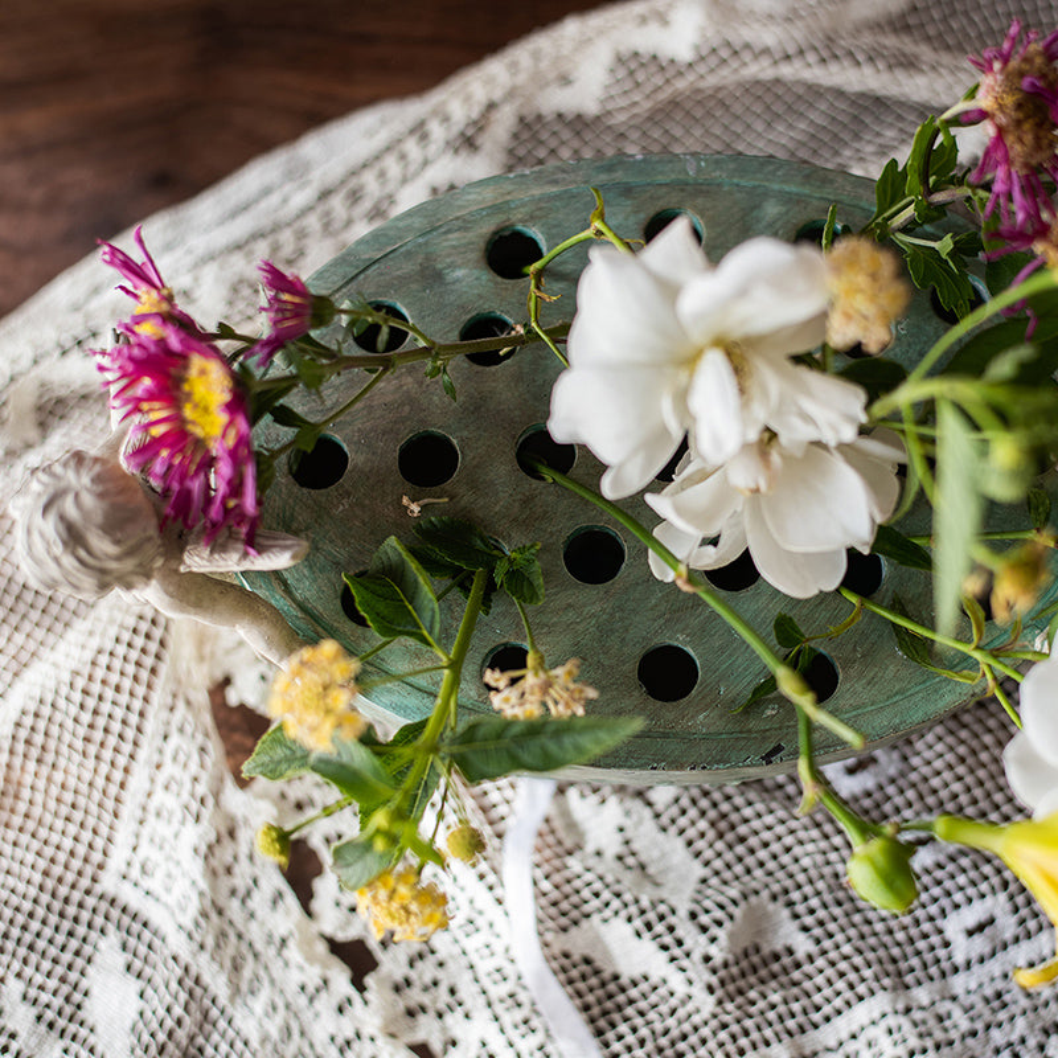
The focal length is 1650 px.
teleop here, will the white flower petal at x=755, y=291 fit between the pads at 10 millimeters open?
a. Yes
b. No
b

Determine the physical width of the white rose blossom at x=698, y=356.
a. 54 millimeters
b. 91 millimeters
a

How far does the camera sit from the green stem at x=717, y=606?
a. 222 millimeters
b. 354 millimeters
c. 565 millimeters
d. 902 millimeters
b

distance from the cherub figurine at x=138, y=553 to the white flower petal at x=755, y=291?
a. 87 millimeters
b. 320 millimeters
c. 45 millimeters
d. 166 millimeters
d

